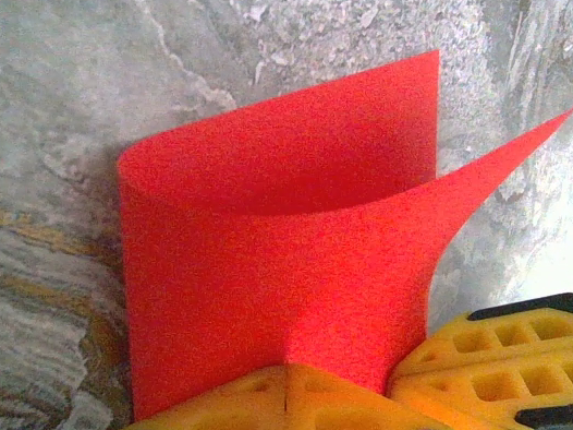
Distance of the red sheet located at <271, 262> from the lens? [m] I'd say 0.078 meters.
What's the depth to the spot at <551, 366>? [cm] I'd say 11.7 centimeters.
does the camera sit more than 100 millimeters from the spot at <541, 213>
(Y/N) Y
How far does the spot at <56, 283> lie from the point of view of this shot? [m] The depth is 0.054 meters.
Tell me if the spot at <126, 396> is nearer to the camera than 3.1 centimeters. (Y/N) N
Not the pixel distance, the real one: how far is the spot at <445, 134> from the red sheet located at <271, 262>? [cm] Approximately 7.2 centimeters.
